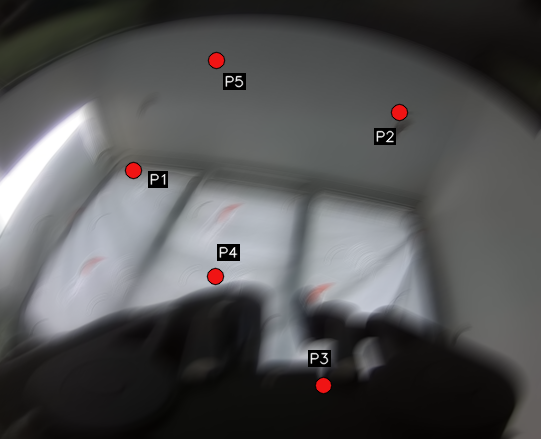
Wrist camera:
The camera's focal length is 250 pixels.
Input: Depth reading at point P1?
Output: Close to 118.4 cm.
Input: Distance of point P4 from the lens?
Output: Maybe 81.1 cm.
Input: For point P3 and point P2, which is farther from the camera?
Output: point P2
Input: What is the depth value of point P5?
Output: Around 81.0 cm.
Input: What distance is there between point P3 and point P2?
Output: roughly 104.6 cm
